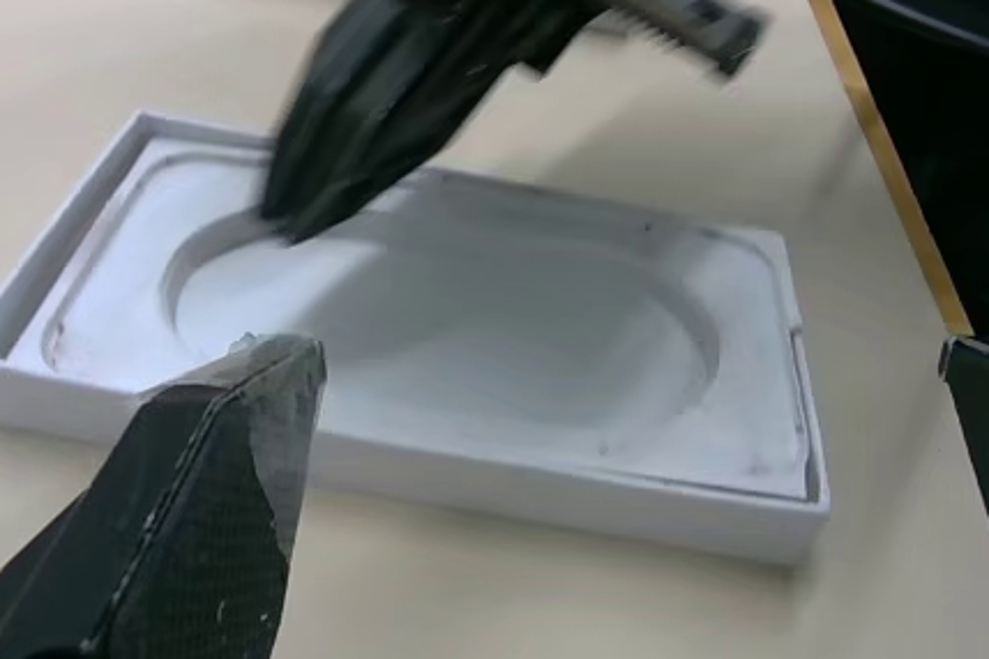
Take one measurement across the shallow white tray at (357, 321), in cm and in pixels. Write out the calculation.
Actual span ~ 17.7 cm
Endpoints: (26, 260), (812, 405)
Apparent span = sqrt((812 - 26)**2 + (405 - 260)**2) = 799 px
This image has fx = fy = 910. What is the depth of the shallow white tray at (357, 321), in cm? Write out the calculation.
Depth = focal length * actual span / apparent span = 910 * 17.7 / 799 = 20.2 cm
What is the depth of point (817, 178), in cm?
31.5
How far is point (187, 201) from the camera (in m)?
0.221
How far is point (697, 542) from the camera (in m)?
0.193
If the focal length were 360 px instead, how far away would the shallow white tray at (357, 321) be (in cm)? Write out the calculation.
Depth = focal length * actual span / apparent span = 360 * 17.7 / 799 = 8.0 cm
